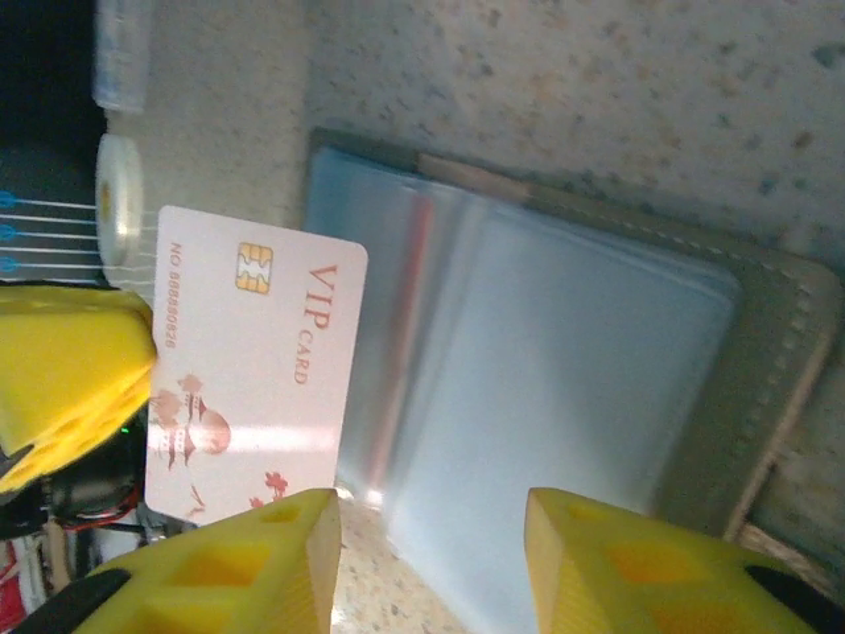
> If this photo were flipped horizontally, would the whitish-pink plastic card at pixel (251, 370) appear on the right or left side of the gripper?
right
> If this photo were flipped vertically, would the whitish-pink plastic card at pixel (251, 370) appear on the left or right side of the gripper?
left
